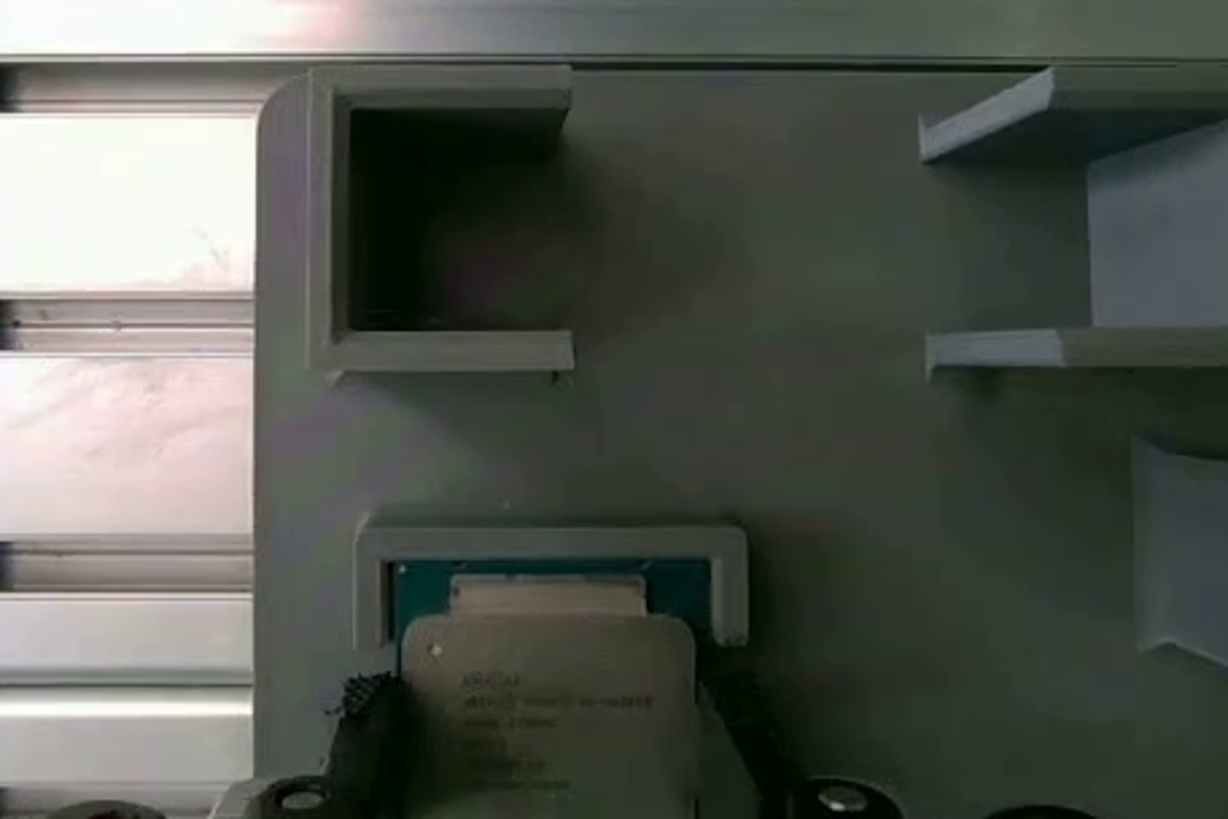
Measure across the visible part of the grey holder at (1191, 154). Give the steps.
Physical span ≈ 3.8 cm
Edges: (1115, 67), (1119, 364)
Span in the image = √((1119 - 1115)² + (364 - 67)²) = 297 px
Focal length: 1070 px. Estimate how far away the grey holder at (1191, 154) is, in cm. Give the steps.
Depth = focal length × physical span / span in the image = 1070 × 3.8 / 297 = 13.7 cm
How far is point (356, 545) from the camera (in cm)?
15.7
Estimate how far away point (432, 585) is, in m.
0.156
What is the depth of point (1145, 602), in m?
0.169
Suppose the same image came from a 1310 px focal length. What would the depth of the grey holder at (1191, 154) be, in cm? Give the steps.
Depth = focal length × physical span / span in the image = 1310 × 3.8 / 297 = 16.8 cm
